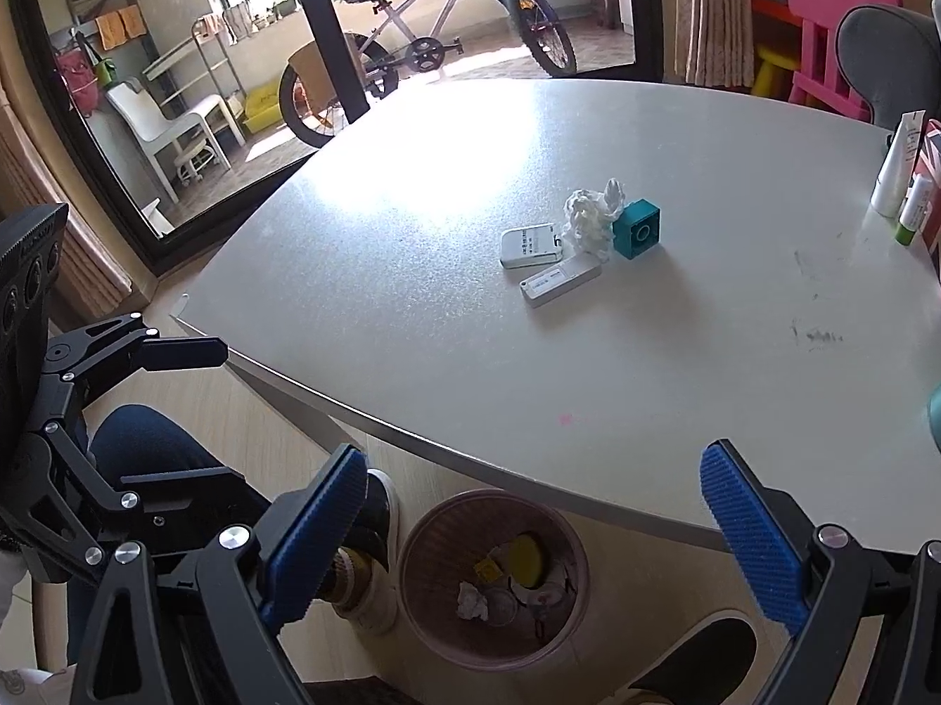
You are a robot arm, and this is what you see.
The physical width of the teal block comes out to 42mm.
